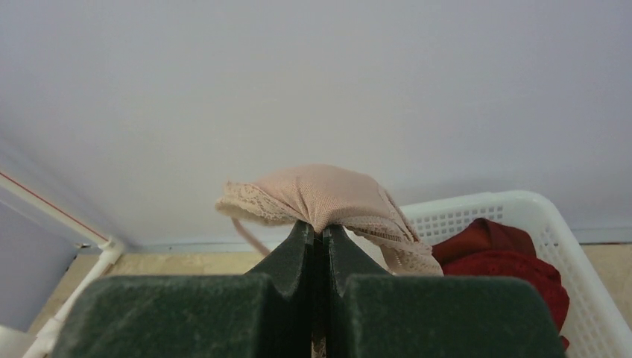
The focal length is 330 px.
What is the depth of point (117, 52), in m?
0.367
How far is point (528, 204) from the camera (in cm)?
40.1
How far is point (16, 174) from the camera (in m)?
0.533
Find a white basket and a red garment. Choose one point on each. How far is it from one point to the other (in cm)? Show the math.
White basket: pixel (595, 330), depth: about 31.6 cm
Red garment: pixel (488, 235), depth: about 41.1 cm
Gap in the image plane: about 9.8 cm
Depth gap = 41.1 - 31.6 = 9.5 cm
Total distance = sqrt(gap in the image plane^2 + depth gap^2) = sqrt(9.8^2 + 9.5^2) = 13.6 cm
